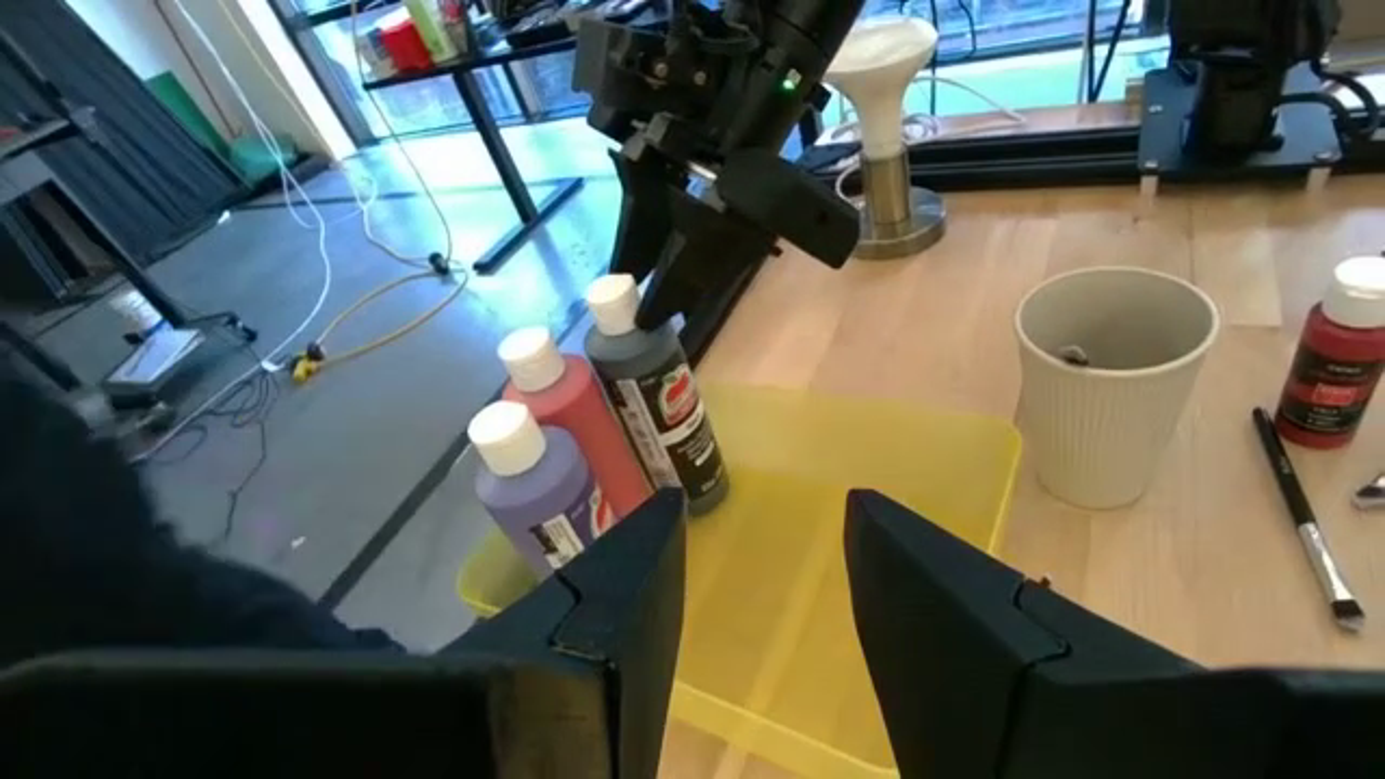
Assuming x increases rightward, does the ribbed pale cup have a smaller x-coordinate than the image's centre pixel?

no

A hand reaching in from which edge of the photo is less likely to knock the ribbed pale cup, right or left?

left

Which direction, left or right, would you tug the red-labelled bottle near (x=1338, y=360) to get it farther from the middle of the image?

right

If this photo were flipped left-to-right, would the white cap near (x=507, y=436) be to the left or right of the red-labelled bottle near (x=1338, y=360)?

right

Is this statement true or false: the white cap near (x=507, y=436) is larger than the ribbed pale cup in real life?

false

